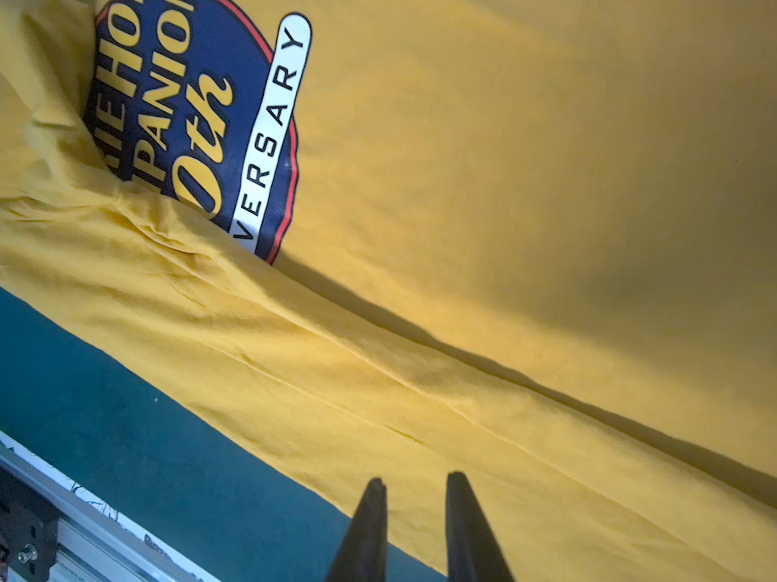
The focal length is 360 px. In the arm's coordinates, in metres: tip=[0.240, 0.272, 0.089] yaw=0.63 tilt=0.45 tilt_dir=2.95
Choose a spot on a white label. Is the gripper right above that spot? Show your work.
White label: at (265, 145)
Where the gripper would land: (453, 392)
Gap right in the picture ~ -0.092 m
Gap up in the picture ~ 0.106 m
Picture right, in the arm's axes = (cos(yaw), sin(yaw)) = (cos(0.63), sin(0.63)) = (0.808, 0.589)
Picture up, in the arm's axes = (-sin(yaw), cos(yaw)) = (-0.589, 0.808)
Move = gap right * picture right + gap up * picture up = -0.092 * (0.808, 0.589) + 0.106 * (-0.589, 0.808) = (-0.137, 0.031) m
Target = tip + move = (0.240, 0.272) + (-0.137, 0.031) = (0.103, 0.303) m
Length of the move = sqrt((-0.137)**2 + 0.031**2) = 0.140 m
Lined up (within 0.02 m)? 0.140 >= 0.02, so no
